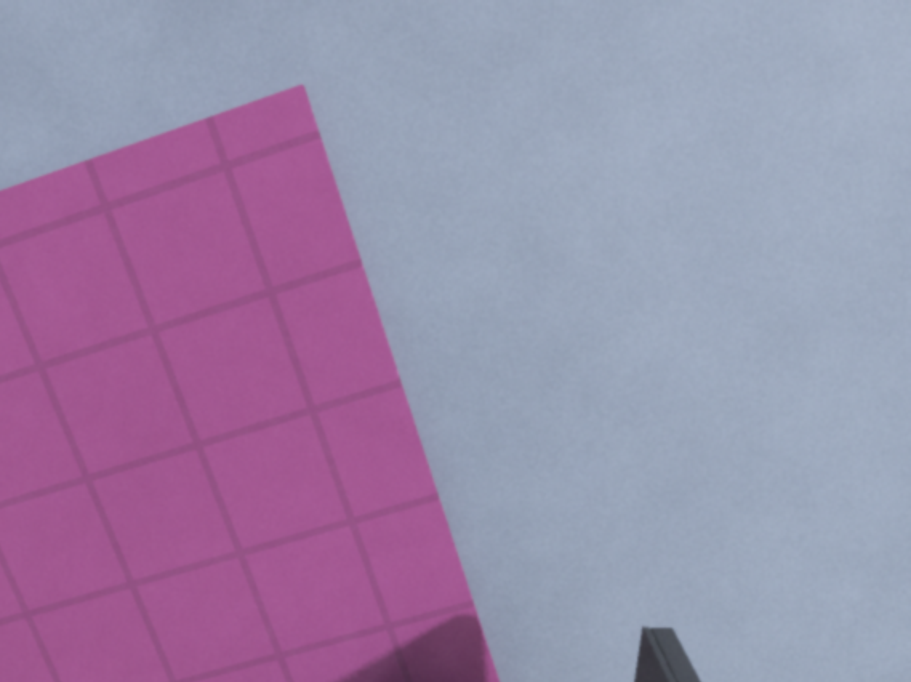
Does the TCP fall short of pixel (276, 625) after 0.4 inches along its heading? yes
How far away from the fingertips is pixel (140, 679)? around 1.9 inches
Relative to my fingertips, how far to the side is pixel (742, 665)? right by 2.8 inches
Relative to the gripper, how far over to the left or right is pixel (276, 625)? left by 0.3 inches
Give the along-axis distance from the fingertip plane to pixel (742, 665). around 0.9 inches
